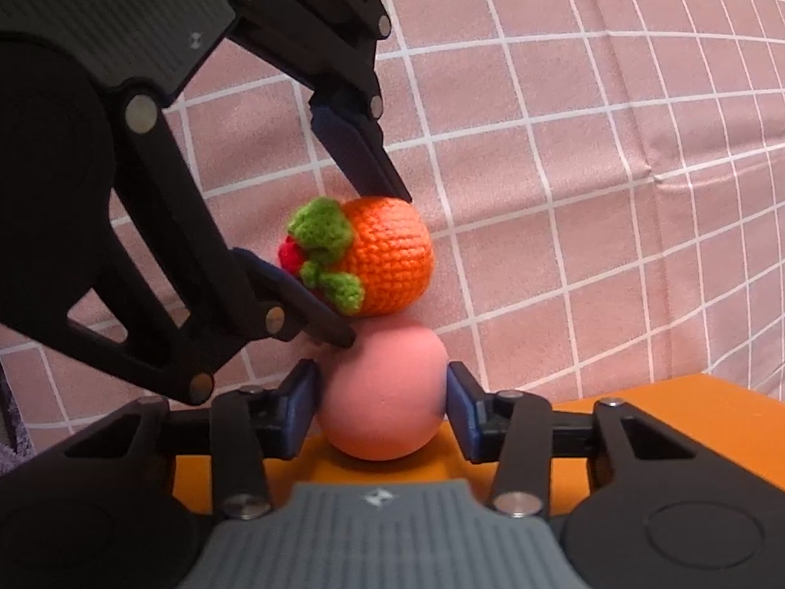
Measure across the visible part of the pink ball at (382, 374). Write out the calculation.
Physical size ≈ 5.1 cm
Endpoints: (381, 318), (384, 462)
Apparent size = √((384 - 381)² + (462 - 318)²) = 144 px
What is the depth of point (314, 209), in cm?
14.9
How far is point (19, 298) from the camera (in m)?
0.061
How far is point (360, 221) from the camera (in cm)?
14.9
